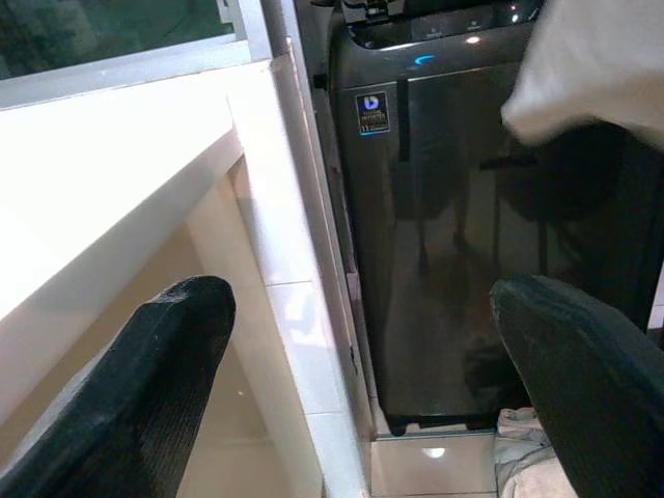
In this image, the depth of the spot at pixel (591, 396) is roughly 0.07 m.
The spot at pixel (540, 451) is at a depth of 0.82 m.
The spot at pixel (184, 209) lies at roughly 0.36 m from the camera.
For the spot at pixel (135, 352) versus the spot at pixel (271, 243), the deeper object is the spot at pixel (271, 243).
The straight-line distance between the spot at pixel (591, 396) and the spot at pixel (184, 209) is 0.34 m.
